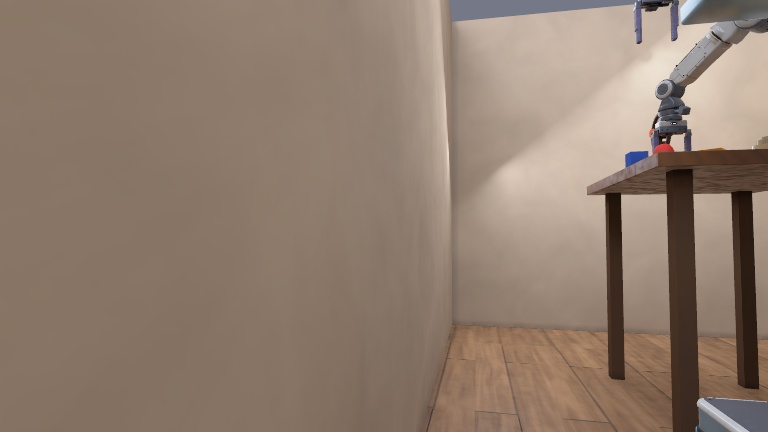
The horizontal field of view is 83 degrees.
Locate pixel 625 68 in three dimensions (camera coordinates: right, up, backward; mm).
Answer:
(1553, 949, -2806)

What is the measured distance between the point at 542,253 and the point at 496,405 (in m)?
1.538

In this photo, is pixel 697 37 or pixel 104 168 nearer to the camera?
pixel 104 168

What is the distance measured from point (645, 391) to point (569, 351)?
1.948 ft

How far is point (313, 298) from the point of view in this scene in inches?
18.35

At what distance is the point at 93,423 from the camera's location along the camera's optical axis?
19.9 centimetres

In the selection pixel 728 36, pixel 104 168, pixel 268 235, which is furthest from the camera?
pixel 728 36

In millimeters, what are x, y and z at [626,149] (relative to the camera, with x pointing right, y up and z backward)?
(1545, 424, -2779)

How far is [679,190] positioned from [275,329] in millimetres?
1274

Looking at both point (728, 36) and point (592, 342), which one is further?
point (592, 342)

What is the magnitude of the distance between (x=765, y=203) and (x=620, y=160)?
0.837m

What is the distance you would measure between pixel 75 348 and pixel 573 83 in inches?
124.09

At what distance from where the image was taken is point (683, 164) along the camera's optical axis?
1180mm

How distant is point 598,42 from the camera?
284.8cm

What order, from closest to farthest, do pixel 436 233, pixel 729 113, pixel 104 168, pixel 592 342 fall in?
pixel 104 168 → pixel 436 233 → pixel 592 342 → pixel 729 113

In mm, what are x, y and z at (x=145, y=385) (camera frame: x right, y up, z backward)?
(-126, -90, -230)

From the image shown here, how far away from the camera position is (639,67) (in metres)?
2.788

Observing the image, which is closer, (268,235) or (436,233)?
(268,235)

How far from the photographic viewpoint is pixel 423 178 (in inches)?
55.79

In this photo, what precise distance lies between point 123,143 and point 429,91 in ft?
4.856

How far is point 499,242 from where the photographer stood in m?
2.913

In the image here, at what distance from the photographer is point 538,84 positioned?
9.560ft

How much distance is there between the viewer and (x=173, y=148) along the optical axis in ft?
0.827
